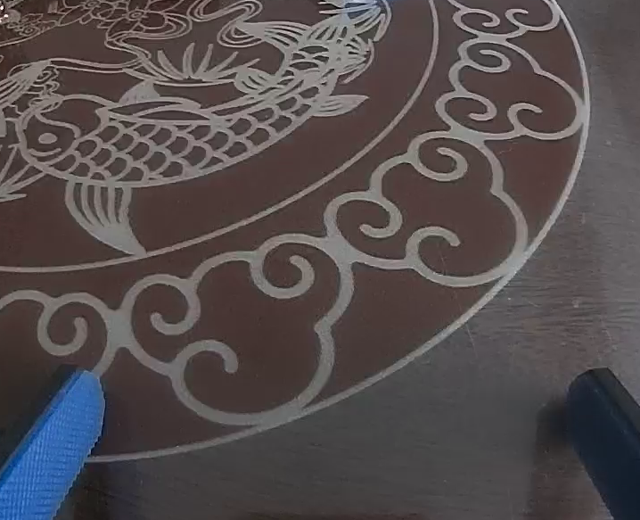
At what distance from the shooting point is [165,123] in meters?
0.153

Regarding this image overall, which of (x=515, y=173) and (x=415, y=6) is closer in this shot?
(x=515, y=173)

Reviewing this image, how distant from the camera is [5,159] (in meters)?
0.148

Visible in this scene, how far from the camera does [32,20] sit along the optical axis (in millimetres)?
190

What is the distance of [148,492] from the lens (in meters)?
0.101

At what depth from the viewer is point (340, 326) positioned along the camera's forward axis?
0.120 meters

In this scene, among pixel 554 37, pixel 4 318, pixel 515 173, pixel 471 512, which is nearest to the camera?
pixel 471 512

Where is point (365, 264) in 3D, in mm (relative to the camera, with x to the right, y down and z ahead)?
(10, 1, 128)

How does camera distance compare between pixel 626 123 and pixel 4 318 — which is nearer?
pixel 4 318

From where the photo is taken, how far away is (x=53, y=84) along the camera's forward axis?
0.545 feet

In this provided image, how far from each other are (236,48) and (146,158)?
0.173ft

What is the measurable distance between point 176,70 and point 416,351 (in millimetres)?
116

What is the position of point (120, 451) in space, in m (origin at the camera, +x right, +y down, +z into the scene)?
(-0.041, 0.041, 0.105)

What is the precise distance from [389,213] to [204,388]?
0.061 m

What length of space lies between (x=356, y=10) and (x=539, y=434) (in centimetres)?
15.1

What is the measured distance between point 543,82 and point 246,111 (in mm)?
95

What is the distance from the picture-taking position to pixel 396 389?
0.112m

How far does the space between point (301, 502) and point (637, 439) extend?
63 millimetres

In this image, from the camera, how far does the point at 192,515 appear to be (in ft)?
0.323

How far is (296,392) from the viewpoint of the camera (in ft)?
0.368

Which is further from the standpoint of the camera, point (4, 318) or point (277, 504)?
point (4, 318)

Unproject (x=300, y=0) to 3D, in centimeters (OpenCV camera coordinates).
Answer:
(-0.7, -9.5, 18.6)

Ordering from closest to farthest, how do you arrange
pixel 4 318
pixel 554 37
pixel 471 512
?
1. pixel 471 512
2. pixel 4 318
3. pixel 554 37
